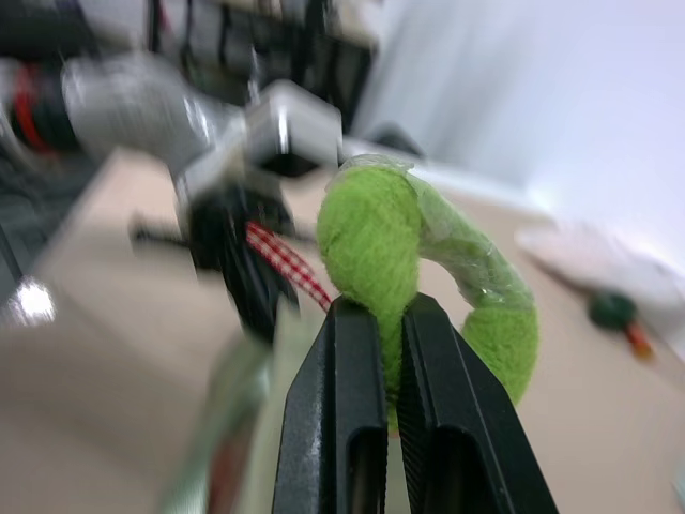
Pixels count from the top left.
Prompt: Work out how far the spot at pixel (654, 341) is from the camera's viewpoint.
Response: Estimated at 56.1 cm.

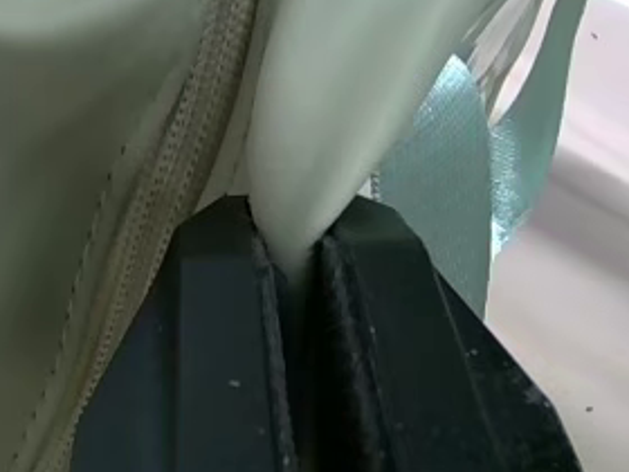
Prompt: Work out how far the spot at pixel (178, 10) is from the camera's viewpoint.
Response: Estimated at 9.2 cm.

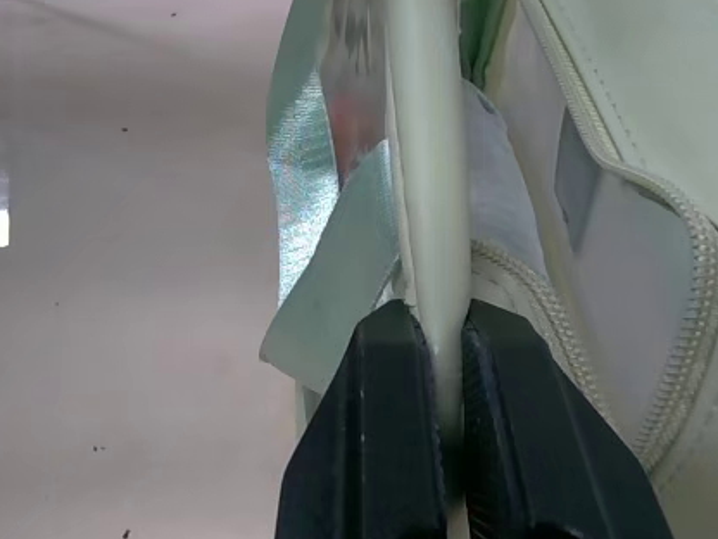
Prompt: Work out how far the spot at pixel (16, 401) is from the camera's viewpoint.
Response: Estimated at 22.6 cm.

